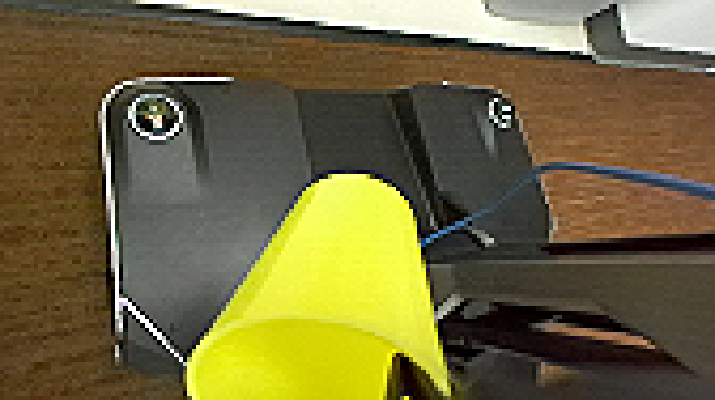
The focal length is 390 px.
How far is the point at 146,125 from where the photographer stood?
42.9 centimetres

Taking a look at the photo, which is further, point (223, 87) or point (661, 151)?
point (661, 151)

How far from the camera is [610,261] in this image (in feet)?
0.625

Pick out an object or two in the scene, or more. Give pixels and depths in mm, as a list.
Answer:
- yellow bowl (329,300): 108 mm

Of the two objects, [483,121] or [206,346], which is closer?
[206,346]

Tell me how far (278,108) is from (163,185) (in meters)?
0.173

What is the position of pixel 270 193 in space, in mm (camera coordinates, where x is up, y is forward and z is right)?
(8, 469, -106)

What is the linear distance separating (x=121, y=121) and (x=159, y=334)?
231mm

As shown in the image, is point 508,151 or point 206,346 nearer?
point 206,346

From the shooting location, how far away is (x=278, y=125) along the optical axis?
500 mm

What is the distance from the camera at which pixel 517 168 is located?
665mm

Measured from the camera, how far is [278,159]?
0.486m

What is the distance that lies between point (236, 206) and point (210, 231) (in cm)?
4.1

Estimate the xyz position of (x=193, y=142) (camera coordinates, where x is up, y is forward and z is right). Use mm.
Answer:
(67, 450, -191)

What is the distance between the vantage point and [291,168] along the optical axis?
489mm

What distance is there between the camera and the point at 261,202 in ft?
1.514

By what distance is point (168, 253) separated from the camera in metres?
0.406

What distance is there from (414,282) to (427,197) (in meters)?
0.474
